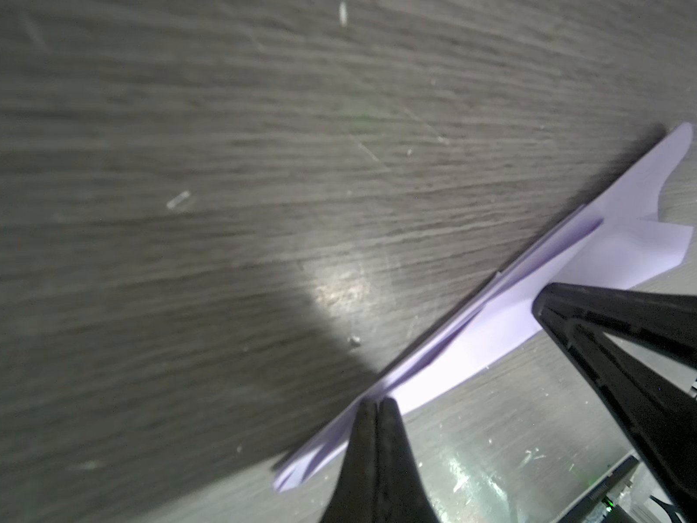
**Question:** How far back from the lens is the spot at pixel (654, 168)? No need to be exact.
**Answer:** 0.11 meters.

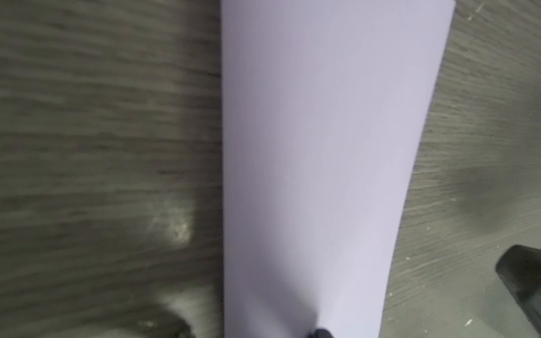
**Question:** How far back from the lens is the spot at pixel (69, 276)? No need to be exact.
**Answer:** 0.07 meters.

